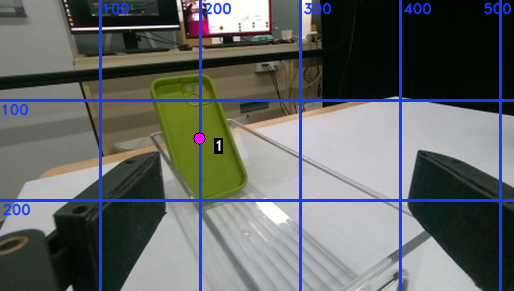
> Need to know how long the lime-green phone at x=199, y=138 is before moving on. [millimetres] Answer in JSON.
{"result_mm": 154}
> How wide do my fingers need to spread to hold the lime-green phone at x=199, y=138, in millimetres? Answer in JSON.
{"result_mm": 75}
